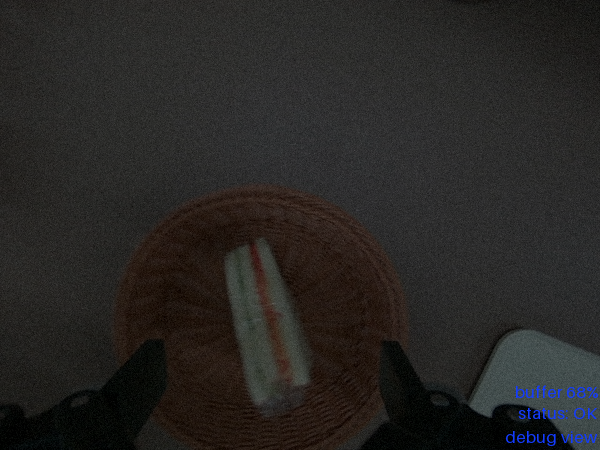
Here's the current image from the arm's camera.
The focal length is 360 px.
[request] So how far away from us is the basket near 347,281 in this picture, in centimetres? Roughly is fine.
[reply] 40
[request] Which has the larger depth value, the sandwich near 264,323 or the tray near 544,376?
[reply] tray
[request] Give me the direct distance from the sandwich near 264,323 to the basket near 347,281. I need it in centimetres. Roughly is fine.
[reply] 12
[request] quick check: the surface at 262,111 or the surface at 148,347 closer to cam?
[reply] surface at 148,347
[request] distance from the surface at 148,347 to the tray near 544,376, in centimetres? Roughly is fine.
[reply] 46
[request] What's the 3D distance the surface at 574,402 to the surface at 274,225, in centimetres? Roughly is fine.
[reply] 41
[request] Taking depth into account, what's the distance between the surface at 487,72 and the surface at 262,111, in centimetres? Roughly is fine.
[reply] 24
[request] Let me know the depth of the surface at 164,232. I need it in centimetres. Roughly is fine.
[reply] 34
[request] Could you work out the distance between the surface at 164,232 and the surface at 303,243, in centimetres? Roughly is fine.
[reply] 14
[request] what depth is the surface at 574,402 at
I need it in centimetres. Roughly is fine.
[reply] 43
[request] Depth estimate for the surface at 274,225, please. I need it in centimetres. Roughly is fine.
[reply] 39
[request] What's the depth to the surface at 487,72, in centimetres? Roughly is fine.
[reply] 38
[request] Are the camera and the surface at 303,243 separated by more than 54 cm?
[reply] no
